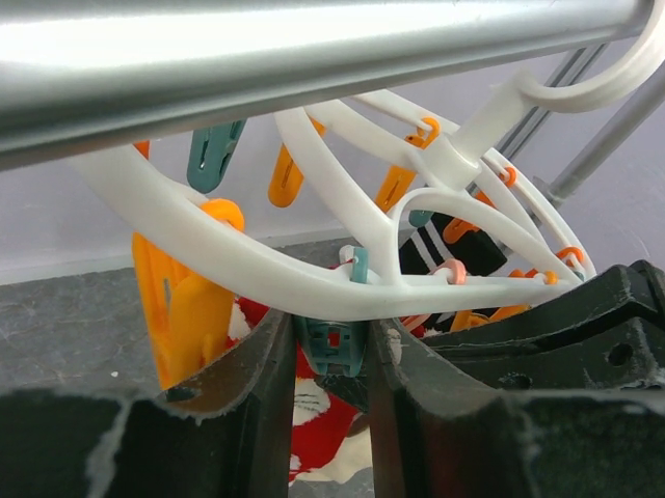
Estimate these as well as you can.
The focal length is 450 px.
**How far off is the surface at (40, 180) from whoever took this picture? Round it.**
50 cm

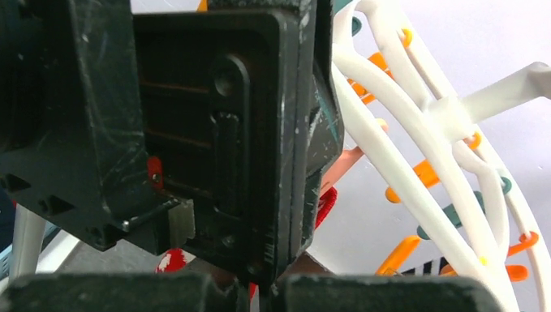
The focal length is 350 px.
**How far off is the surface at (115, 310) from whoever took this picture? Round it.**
3 cm

